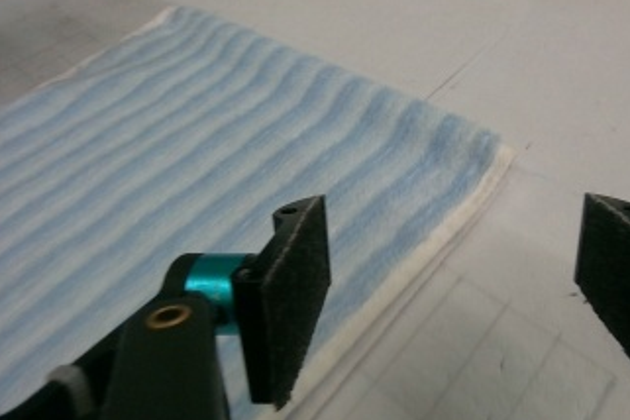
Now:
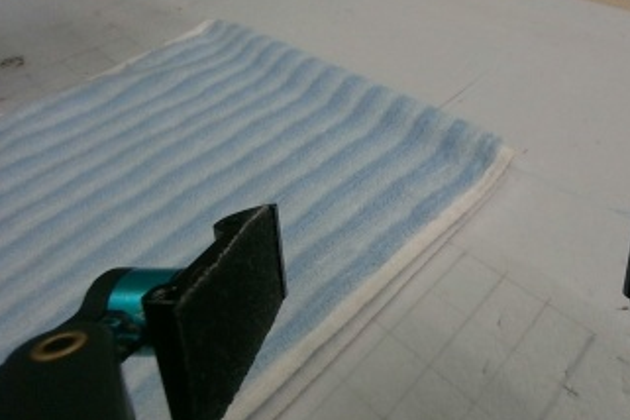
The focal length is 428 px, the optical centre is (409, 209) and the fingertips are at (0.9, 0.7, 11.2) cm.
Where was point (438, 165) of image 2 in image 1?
[428, 171]
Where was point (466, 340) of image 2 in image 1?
[464, 390]
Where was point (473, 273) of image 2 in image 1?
[471, 303]
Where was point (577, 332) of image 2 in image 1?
[595, 375]
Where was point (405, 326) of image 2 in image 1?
[393, 375]
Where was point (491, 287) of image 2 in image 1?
[492, 320]
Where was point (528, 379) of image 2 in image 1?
out of view
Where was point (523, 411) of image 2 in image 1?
out of view
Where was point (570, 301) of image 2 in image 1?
[585, 334]
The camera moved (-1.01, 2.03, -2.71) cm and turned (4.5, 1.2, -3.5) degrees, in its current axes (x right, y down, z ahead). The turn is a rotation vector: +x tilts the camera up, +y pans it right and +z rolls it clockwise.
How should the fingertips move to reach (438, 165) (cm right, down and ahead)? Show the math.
Match in image 1: (428, 171)
Lens distortion: small
With the camera's turn undone = (428, 171) rotated by (-4.5, -1.2, 3.5) degrees = (420, 206)
Shift in y = 206 - 165 = 41 px
Pixels from centre = 206 - 209 = -3 px
Depth = (focal length * move down - pixels from centre * move ahead) / shift = (428 * 2.03 - (-3) * (-2.71)) / 41 = (868.84 - 8.13) / 41 = 860.71 / 41 = 21.0 cm
Right of the camera = (x - centre x) * depth / focal length = (438 - 409) * 21.0 / 428 = 1.4 cm
Down from the camera = (y - centre y) * depth / focal length = (165 - 209) * 21.0 / 428 = -2.2 cm
Offset = (right, down, depth) - fingertips = (1.4, -2.2, 21.0) - (0.9, 0.7, 11.2) = (0.5, -2.9, 9.8) cm
If I closed now, would that point be between the fingertips? no
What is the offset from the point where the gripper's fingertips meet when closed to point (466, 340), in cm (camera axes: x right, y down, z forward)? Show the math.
Match in image 1: (464, 390)
Lens distortion: small
With the camera's turn undone = (464, 390) rotated by (-4.5, -1.2, 3.5) degrees = (444, 433)
Shift in y = 433 - 340 = 93 px
Pixels from centre = 433 - 209 = 224 px
Depth = (focal length * move down - pixels from centre * move ahead) / shift = (428 * 2.03 - 224 * (-2.71)) / 93 = (868.84 - (-607.04)) / 93 = 1475.88 / 93 = 15.9 cm
Right of the camera = (x - centre x) * depth / focal length = (466 - 409) * 15.9 / 428 = 2.1 cm
Down from the camera = (y - centre y) * depth / focal length = (340 - 209) * 15.9 / 428 = 4.9 cm
Offset = (right, down, depth) - fingertips = (2.1, 4.9, 15.9) - (0.9, 0.7, 11.2) = (1.2, 4.2, 4.7) cm
If I closed now, would that point be between the fingertips? no
